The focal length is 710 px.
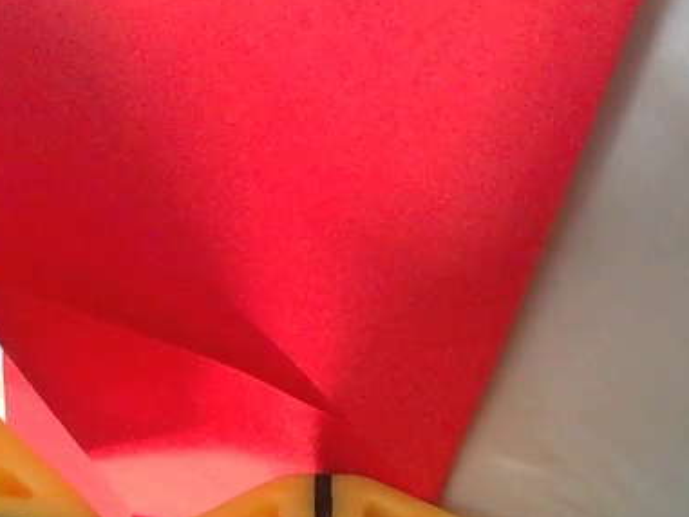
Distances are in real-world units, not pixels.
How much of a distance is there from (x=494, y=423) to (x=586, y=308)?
18mm

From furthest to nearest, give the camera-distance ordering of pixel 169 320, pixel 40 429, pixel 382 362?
1. pixel 40 429
2. pixel 169 320
3. pixel 382 362

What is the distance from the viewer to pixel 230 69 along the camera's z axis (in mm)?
84

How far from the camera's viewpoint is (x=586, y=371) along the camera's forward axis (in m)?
0.068

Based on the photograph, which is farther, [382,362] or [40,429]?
[40,429]

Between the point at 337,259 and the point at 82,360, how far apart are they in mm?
66

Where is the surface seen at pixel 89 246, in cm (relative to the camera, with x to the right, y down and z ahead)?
(-4.1, -0.2, 11.3)

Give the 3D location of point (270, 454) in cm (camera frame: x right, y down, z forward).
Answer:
(-1.0, 2.7, 10.0)

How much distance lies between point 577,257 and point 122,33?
6.6 centimetres

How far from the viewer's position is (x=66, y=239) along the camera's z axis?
116mm

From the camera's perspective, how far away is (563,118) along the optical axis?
62 mm

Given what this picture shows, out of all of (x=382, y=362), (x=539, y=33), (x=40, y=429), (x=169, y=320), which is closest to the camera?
(x=539, y=33)

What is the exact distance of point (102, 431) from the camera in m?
0.127

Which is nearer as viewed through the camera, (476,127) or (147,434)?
(476,127)

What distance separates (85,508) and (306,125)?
5.4cm

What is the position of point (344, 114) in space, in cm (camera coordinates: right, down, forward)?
(0.0, -1.5, 7.6)

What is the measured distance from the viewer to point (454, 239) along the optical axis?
0.237 feet

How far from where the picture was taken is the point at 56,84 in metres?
0.107

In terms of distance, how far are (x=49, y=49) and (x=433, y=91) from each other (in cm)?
6.7

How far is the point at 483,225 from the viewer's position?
7.0cm

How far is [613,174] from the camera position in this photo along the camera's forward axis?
0.061m

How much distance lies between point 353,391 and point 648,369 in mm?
35

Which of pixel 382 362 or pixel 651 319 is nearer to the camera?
pixel 651 319
